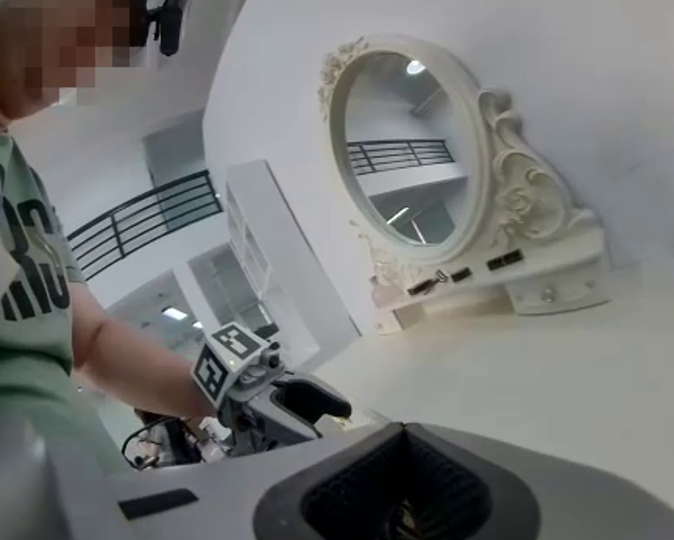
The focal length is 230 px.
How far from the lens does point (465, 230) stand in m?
0.489

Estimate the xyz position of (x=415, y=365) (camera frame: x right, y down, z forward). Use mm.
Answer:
(156, 196, 431)

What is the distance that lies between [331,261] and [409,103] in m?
0.824

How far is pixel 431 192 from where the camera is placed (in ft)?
1.894

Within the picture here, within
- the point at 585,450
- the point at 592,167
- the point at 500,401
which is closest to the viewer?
the point at 585,450

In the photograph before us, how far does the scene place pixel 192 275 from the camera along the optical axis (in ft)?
10.012

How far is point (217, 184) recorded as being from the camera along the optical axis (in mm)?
3324

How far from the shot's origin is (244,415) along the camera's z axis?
27.3cm

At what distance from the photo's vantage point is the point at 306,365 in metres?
1.179

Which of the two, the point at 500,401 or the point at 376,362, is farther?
the point at 376,362

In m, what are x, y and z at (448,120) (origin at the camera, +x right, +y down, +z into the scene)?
(0.224, -0.341, 0.447)

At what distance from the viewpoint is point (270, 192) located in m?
1.407

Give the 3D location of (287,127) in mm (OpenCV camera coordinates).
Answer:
(-248, -657, 1059)

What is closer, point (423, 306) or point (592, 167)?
point (592, 167)

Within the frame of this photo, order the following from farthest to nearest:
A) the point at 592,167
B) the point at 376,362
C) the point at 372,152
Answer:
the point at 372,152, the point at 376,362, the point at 592,167

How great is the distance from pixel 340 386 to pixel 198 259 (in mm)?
3391

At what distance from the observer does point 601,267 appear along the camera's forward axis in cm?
20.2

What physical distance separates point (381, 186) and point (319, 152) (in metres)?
0.352

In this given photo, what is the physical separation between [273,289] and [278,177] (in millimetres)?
876

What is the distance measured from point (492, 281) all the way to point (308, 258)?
3.606 feet

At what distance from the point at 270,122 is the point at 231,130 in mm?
905

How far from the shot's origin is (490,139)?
370 millimetres

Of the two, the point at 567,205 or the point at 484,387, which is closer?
the point at 484,387
